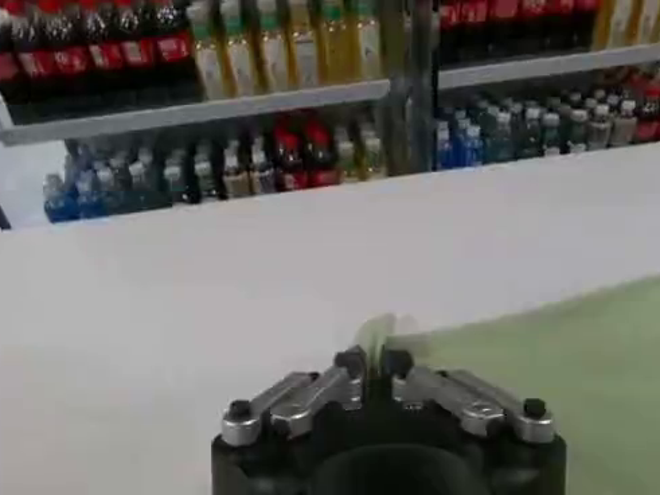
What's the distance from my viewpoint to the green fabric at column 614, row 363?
227 millimeters
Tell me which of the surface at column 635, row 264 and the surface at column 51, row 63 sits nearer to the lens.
the surface at column 635, row 264
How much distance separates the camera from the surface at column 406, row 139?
1064 millimeters
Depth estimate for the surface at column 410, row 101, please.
1007 millimeters
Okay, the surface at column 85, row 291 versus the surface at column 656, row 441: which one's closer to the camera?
the surface at column 656, row 441
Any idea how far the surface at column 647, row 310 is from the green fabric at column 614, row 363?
52 millimeters
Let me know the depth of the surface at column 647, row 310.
254 millimeters
